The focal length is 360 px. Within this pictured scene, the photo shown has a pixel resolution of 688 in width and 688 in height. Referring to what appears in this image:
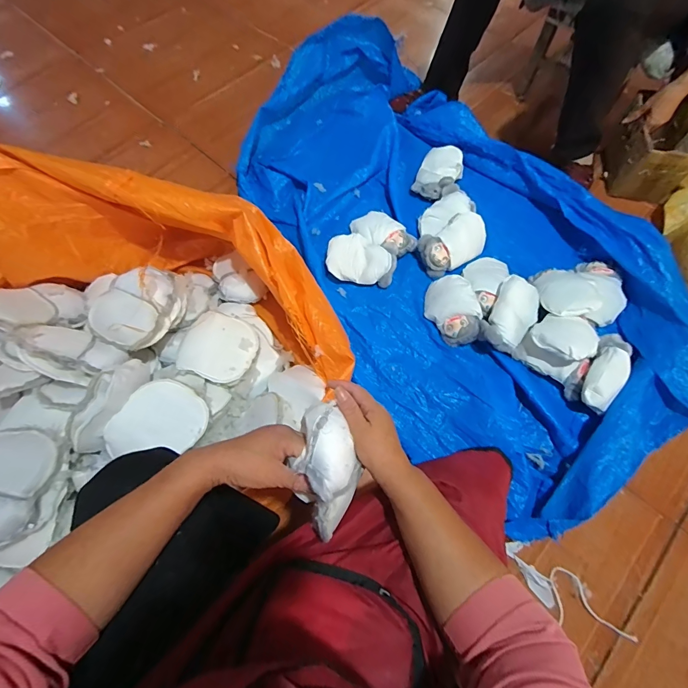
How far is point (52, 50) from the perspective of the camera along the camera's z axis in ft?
4.452

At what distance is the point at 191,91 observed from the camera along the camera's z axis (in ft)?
4.225

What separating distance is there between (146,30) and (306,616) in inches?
79.26

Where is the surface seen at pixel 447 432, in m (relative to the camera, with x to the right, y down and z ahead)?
(0.224, 0.191, 0.786)

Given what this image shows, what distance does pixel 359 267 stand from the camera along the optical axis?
3.062 ft

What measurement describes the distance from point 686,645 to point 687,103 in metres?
1.197

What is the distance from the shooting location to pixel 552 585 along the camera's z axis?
68.6cm

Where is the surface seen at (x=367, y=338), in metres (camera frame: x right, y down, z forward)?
(0.056, -0.012, 0.882)

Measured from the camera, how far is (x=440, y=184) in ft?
3.299

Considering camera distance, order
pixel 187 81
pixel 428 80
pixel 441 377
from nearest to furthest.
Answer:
pixel 441 377, pixel 428 80, pixel 187 81

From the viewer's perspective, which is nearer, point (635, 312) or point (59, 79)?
point (635, 312)

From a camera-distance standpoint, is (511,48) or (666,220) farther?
(511,48)

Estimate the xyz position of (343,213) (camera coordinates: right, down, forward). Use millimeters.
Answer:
(-1, -379, 1060)

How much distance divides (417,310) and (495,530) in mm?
586

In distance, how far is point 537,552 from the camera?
0.713m

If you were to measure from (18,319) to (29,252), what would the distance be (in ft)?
0.457

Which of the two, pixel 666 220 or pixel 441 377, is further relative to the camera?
pixel 666 220

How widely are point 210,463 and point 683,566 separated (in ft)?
2.960

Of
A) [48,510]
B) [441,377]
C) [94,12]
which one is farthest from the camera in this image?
[94,12]

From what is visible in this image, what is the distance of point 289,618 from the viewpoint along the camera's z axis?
394mm

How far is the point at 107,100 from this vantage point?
1284 millimetres

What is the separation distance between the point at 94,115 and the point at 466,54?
4.063ft

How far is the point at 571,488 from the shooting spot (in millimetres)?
674
